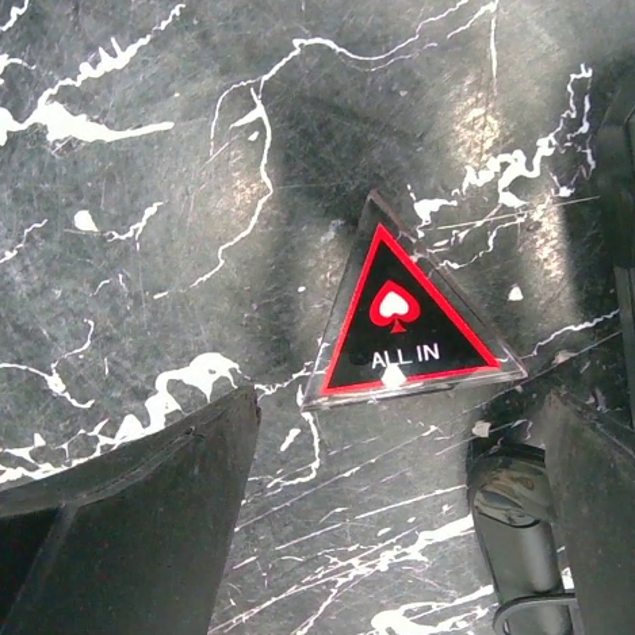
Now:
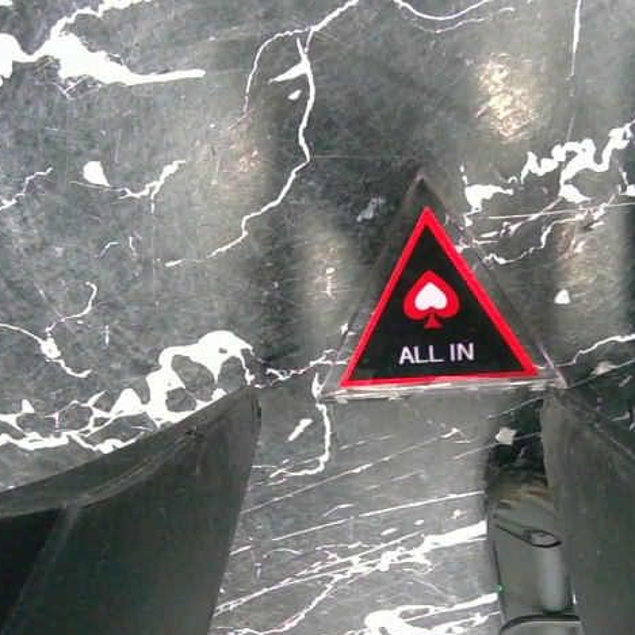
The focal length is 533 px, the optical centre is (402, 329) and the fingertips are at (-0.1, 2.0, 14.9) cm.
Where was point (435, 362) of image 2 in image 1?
[404, 364]
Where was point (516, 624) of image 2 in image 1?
[509, 607]
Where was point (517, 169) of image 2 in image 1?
[458, 183]
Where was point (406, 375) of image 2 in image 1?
[380, 378]
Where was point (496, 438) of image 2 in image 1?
[472, 431]
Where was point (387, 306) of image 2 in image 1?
[355, 316]
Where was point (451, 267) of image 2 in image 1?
[408, 275]
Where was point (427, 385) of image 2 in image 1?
[400, 386]
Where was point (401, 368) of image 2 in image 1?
[374, 373]
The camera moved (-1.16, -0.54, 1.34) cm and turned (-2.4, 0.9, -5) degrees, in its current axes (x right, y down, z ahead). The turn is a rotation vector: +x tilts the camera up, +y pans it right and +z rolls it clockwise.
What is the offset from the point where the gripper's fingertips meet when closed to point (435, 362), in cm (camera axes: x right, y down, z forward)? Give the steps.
Same point in image 1: (404, 364)
Lens distortion: small
Corrected for the turn = (404, 364) rotated by (2.4, -0.9, 5) degrees = (394, 341)
Parallax in x = 394 - 435 = -41 px
Pixels from centre = 394 - 402 = -8 px
Depth = (focal length × move right - pixels from centre × move ahead) / parallax = (533 × (-1.16) - (-8) × 1.34) / (-41) = (-618.28 - (-10.72)) / (-41) = -607.56 / (-41) = 14.8 cm
Right of the camera = (x - centre x) × depth / focal length = (435 - 402) × 14.8 / 533 = 0.9 cm
Down from the camera = (y - centre y) × depth / focal length = (362 - 329) × 14.8 / 533 = 0.9 cm
From the fingertips = (right, down, depth) - fingertips = (0.9, 0.9, 14.8) - (-0.1, 2.0, 14.9) = (1.0, -1.1, -0.1) cm
Between the fingers? maybe
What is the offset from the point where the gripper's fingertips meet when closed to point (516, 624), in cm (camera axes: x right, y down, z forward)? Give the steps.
Same point in image 1: (509, 607)
Lens distortion: small
Corrected for the turn = (509, 607) rotated by (2.4, -0.9, 5) degrees = (475, 586)
Parallax in x = 475 - 516 = -41 px
Pixels from centre = 475 - 402 = 73 px
Depth = (focal length × move right - pixels from centre × move ahead) / parallax = (533 × (-1.16) - 73 × 1.34) / (-41) = (-618.28 - 97.82) / (-41) = -716.1 / (-41) = 17.5 cm
Right of the camera = (x - centre x) × depth / focal length = (516 - 402) × 17.5 / 533 = 3.7 cm
Down from the camera = (y - centre y) × depth / focal length = (624 - 329) × 17.5 / 533 = 9.7 cm
From the fingertips = (right, down, depth) - fingertips = (3.7, 9.7, 17.5) - (-0.1, 2.0, 14.9) = (3.8, 7.7, 2.6) cm
Between the fingers? no
